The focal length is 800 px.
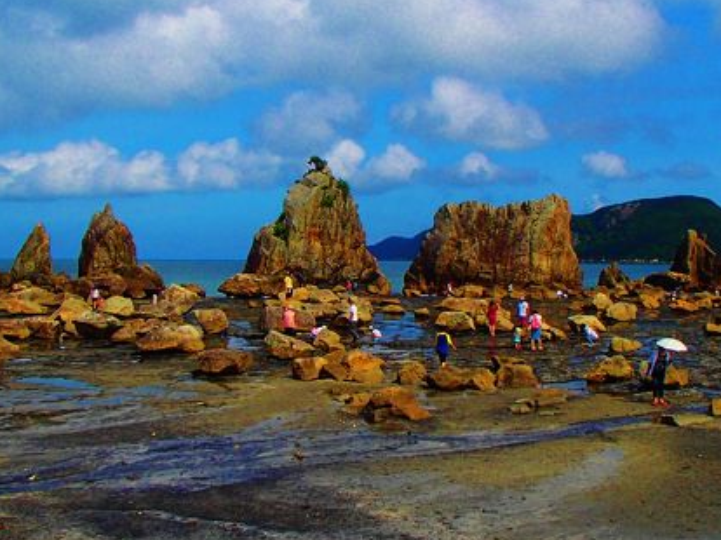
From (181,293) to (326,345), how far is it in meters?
33.2

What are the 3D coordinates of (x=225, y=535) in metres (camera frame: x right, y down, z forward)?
(-2.36, 4.67, 14.23)

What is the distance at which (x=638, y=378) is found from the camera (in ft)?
106

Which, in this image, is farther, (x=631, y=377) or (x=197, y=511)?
(x=631, y=377)

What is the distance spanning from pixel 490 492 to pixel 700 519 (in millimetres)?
4134

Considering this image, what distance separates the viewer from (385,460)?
19855mm

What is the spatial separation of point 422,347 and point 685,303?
32812mm

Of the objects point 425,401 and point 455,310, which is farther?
point 455,310

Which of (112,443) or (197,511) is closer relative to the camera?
(197,511)

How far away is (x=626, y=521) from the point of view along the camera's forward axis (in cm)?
1456

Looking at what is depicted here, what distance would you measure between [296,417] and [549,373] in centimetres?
1447

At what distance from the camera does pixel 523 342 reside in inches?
1822

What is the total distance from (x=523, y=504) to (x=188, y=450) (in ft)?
31.6

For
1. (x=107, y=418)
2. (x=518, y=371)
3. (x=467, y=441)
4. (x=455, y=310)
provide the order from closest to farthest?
(x=467, y=441)
(x=107, y=418)
(x=518, y=371)
(x=455, y=310)

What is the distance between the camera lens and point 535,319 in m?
44.7

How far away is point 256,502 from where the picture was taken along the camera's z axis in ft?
53.7

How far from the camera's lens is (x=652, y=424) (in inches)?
911

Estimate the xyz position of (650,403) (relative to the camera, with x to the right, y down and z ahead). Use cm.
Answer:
(992, 456, 2716)

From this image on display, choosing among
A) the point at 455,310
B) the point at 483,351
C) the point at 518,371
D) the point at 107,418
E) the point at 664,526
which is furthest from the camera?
the point at 455,310

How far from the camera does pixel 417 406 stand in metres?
25.2

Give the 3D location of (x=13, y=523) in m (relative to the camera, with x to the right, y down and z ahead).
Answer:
(-6.31, 4.61, 14.82)

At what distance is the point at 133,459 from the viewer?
809 inches

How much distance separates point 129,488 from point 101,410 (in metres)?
10.4
